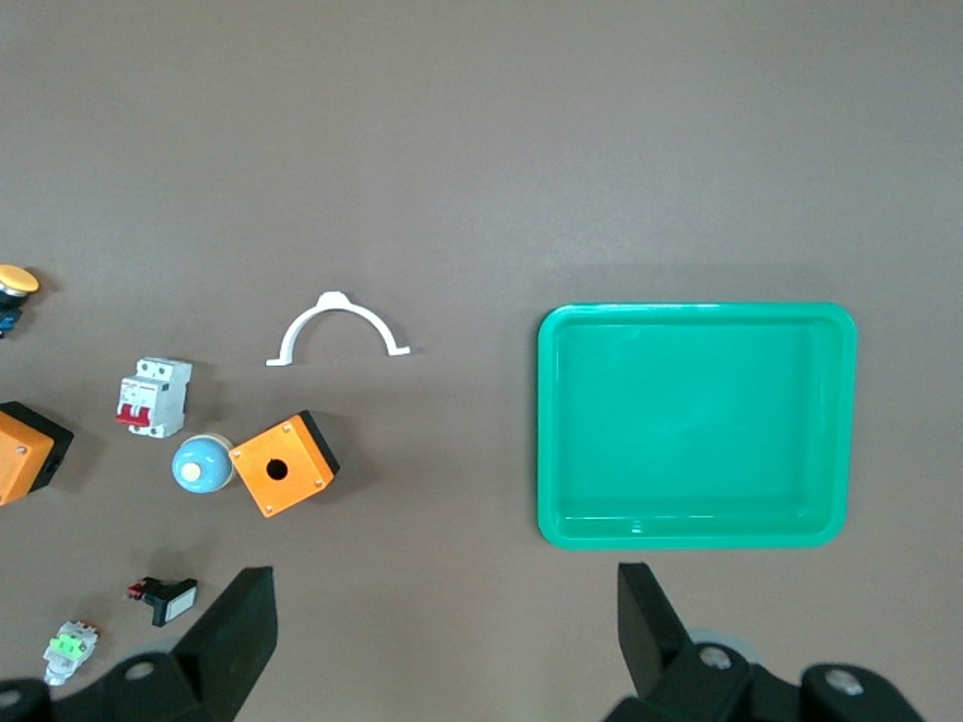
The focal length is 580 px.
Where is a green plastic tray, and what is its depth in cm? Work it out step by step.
Location: (697, 420)
Edges: (539, 426), (850, 426)
Apparent span = 850 - 539 = 311 px
True span ≈ 32.9 cm
Depth = focal length · true span / apparent span = 580 · 32.9 / 311 = 61.4 cm
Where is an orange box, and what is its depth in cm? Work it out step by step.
Location: (286, 465)
Edges: (267, 431), (305, 498)
Apparent span = √((305 - 267)² + (498 - 431)²) = 77 px
True span ≈ 7.7 cm
Depth = focal length · true span / apparent span = 580 · 7.7 / 77 = 58.0 cm
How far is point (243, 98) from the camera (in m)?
0.600
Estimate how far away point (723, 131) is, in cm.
60.1
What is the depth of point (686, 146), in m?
0.603
